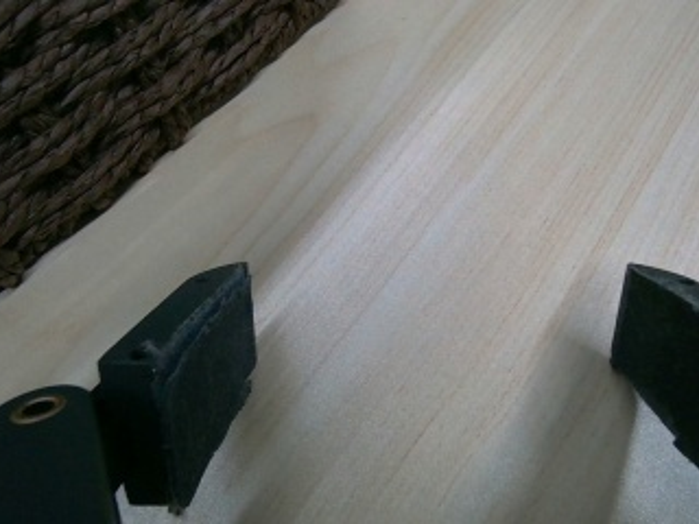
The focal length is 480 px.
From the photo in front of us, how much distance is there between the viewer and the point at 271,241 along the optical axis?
0.393 feet

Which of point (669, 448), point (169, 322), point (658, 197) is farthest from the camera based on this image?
point (658, 197)

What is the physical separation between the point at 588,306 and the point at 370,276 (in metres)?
0.05

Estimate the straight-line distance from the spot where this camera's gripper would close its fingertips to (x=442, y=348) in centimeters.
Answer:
1.4

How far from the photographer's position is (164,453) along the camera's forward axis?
61mm

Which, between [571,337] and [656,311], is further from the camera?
[571,337]

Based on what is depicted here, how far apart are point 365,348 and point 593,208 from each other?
0.07 meters

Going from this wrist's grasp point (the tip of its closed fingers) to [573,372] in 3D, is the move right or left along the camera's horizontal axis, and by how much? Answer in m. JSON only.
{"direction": "right", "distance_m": 0.028}

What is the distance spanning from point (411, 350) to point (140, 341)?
58 millimetres

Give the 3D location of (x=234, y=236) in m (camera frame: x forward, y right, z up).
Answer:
(0.121, -0.028, 0.006)

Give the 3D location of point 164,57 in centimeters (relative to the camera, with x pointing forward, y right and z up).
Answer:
(11.8, -4.4, 4.9)

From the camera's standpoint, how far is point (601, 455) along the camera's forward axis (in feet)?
0.30

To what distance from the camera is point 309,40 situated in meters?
0.15

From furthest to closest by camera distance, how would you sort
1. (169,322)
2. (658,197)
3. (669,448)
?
(658,197) → (669,448) → (169,322)

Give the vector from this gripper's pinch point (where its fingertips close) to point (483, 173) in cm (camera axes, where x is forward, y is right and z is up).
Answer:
(1.3, 1.6, 3.1)

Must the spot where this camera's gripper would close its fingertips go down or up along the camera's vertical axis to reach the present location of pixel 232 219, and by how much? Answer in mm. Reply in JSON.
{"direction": "up", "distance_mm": 18}

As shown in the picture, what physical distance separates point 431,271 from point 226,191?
0.06m

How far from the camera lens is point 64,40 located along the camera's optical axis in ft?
0.33

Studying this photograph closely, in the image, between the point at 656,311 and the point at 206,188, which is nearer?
the point at 656,311

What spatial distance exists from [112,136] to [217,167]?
2.6 centimetres

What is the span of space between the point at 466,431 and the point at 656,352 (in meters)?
0.04

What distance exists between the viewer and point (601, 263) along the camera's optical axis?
0.361 ft

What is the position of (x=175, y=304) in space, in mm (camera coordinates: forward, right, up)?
(74, -26, -6)

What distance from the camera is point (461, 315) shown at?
0.350ft

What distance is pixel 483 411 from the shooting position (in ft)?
0.32

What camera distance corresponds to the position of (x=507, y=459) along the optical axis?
0.301ft

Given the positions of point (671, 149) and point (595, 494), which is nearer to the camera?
point (595, 494)
